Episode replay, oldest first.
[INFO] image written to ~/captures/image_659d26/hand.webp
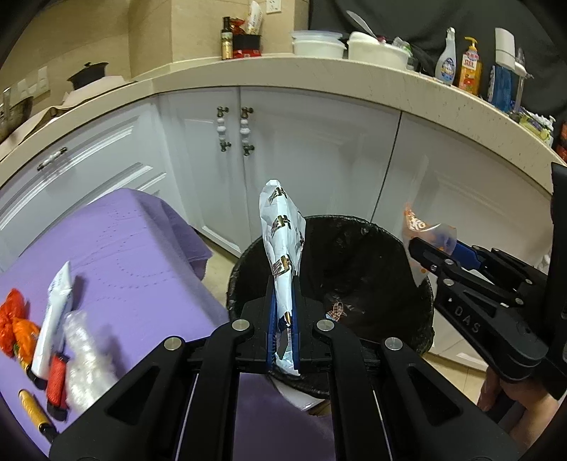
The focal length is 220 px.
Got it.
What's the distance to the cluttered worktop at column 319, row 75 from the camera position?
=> 28.2 centimetres.
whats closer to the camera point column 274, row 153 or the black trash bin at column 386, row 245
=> The black trash bin at column 386, row 245.
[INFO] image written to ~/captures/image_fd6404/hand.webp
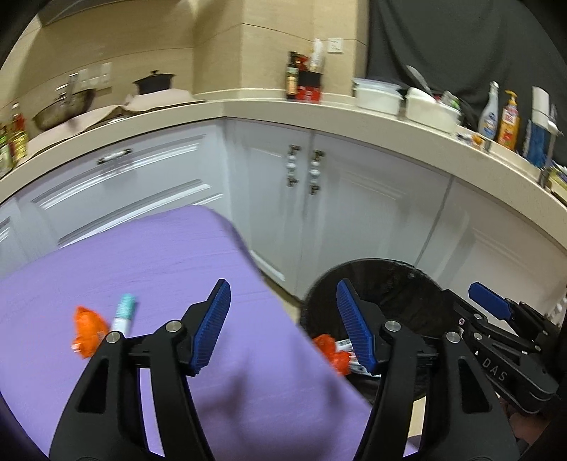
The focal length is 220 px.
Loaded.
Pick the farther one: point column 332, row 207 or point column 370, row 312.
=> Point column 332, row 207.
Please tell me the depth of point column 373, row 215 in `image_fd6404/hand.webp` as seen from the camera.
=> 47.9 centimetres.
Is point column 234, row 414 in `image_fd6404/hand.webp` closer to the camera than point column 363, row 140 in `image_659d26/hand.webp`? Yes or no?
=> Yes.
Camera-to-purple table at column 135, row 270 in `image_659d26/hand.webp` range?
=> 17.8 centimetres.
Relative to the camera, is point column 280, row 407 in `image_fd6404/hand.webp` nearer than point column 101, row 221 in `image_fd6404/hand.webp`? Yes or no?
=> Yes.
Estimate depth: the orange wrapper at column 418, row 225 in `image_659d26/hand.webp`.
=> 15.8 centimetres.
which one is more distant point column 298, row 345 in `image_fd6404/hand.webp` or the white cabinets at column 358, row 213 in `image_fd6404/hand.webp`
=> The white cabinets at column 358, row 213 in `image_fd6404/hand.webp`.
